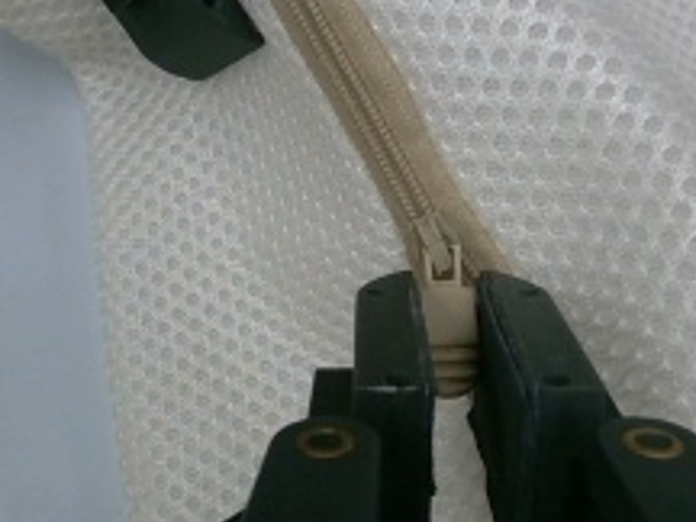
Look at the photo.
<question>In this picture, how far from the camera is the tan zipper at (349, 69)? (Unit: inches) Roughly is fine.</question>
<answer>5 inches or so.</answer>
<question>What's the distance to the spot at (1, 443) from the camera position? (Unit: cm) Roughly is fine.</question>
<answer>The camera is 16 centimeters from the spot at (1, 443).</answer>
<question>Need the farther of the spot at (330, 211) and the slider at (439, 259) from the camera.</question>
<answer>The spot at (330, 211) is farther.</answer>
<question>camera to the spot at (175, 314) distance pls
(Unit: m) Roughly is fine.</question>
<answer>Approximately 0.14 meters.</answer>
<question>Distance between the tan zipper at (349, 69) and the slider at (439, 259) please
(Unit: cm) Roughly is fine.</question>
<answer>Roughly 4 centimeters.</answer>
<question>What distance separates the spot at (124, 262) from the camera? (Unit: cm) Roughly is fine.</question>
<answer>About 14 centimeters.</answer>
